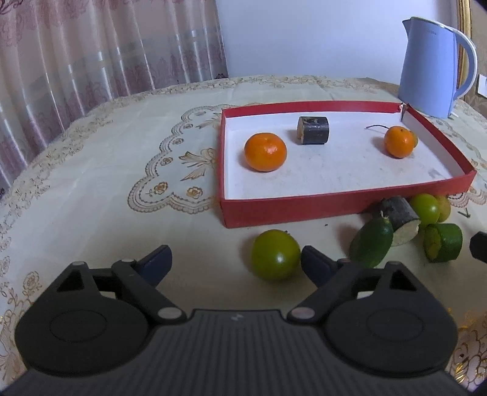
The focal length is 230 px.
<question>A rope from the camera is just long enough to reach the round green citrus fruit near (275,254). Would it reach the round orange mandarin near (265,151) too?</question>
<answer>No</answer>
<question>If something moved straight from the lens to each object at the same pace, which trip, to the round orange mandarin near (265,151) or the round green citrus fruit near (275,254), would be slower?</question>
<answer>The round orange mandarin</answer>
